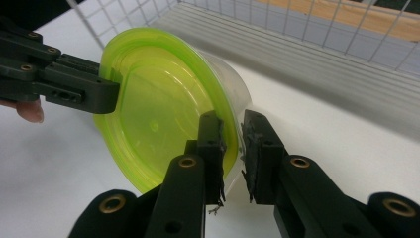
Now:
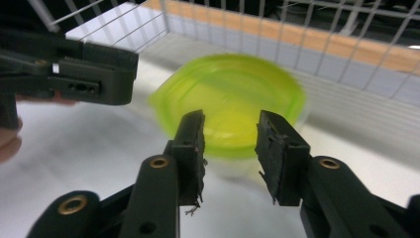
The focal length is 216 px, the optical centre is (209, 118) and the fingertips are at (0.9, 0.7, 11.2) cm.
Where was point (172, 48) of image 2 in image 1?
[184, 18]
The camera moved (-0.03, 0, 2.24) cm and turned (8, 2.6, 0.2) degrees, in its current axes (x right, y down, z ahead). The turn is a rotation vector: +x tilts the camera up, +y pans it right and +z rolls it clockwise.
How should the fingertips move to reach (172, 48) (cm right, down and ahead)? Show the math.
In image 1: (184, 18)
Lens distortion: small
With the camera's turn undone = (184, 18) rotated by (-8, -2.6, -0.2) degrees = (175, 52)
Parallax in y = 52 - 48 = 4 px, too small to triangulate
Depth ≈ 32.1 cm
Right of the camera = (x - centre x) · depth / focal length = (172 - 209) · 32.1 / 216 = -5.5 cm
Down from the camera = (y - centre y) · depth / focal length = (48 - 118) · 32.1 / 216 = -10.4 cm
From the fingertips = (right, down, depth) - fingertips = (-5.5, -10.4, 32.1) - (0.9, 0.7, 11.2) = (-6.4, -11.1, 20.9) cm
Between the fingers? no
